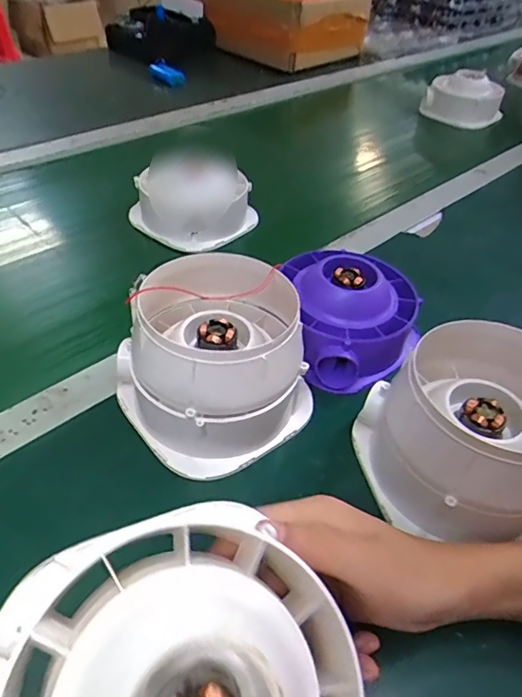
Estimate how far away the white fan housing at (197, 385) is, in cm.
38.2
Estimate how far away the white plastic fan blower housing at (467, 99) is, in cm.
94.4
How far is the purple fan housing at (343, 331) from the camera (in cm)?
45.8
